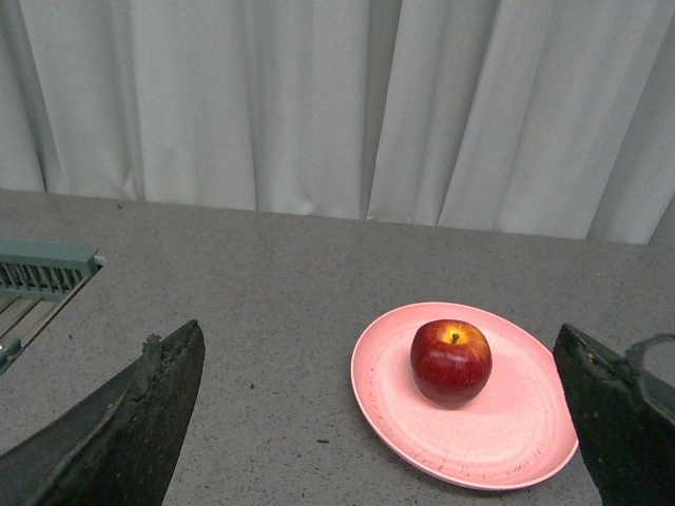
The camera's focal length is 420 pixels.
(1) Turning the photo upside down by spinning it 180 degrees, on which side would the apple appear, left or right?
A. right
B. left
Solution: B.
(2) After exchanging the two side halves of this picture, would the left half contain the apple?
A. no
B. yes
Solution: B.
